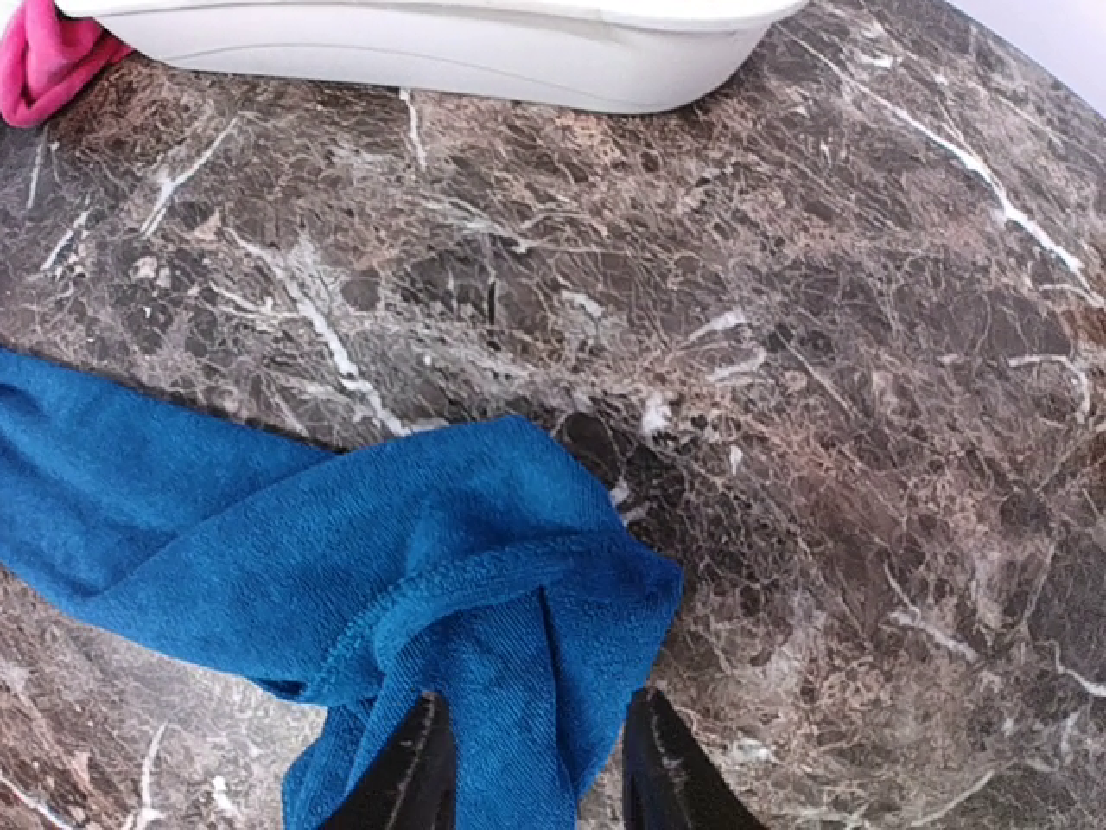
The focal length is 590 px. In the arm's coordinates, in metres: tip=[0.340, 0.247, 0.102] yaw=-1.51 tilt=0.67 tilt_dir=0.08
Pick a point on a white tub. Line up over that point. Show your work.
White tub: at (609, 56)
Going straight down, the gripper lands at: (544, 654)
Error right in the picture ≈ 0.024 m
Error up in the picture ≈ 0.182 m
Picture right, in the arm's axes = (cos(yaw), sin(yaw)) = (cos(-1.51), sin(-1.51)) = (0.061, -0.998)
Picture up, in the arm's axes = (-sin(yaw), cos(yaw)) = (0.998, 0.061)
Move = error right * picture right + error up * picture up = 0.024 * (0.061, -0.998) + 0.182 * (0.998, 0.061) = (0.183, -0.013) m
Target = tip + move = (0.340, 0.247) + (0.183, -0.013) = (0.523, 0.234) m
Distance to move = sqrt(0.183^2 + (-0.013)^2) = 0.183 m
Lined up before the move (within 0.02 m)? 0.183 >= 0.02, so no
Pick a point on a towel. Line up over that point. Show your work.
Towel: at (458, 562)
Going straight down, the gripper lands at: (544, 654)
Error right in the picture ≈ -0.022 m
Error up in the picture ≈ 0.026 m
Picture right, in the arm's axes = (cos(yaw), sin(yaw)) = (cos(-1.51), sin(-1.51)) = (0.061, -0.998)
Picture up, in the arm's axes = (-sin(yaw), cos(yaw)) = (0.998, 0.061)
Move = error right * picture right + error up * picture up = -0.022 * (0.061, -0.998) + 0.026 * (0.998, 0.061) = (0.025, 0.024) m
Target = tip + move = (0.340, 0.247) + (0.025, 0.024) = (0.365, 0.271) m
Distance to move = sqrt(0.025^2 + 0.024^2) = 0.035 m
Lined up before the move (within 0.02 m)? 0.035 >= 0.02, so no
